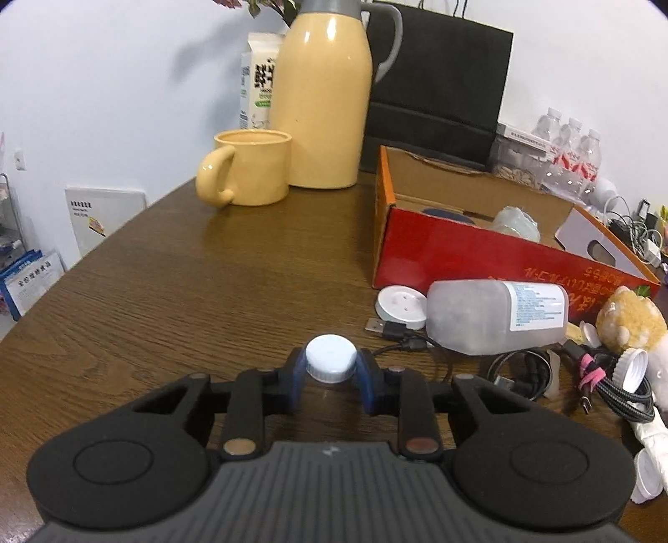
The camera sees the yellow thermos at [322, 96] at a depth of 34 cm.
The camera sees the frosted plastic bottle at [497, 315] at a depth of 15 cm.
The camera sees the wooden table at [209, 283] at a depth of 23 cm.
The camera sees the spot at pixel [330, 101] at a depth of 35 cm.
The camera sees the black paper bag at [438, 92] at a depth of 44 cm.
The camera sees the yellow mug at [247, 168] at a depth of 32 cm.
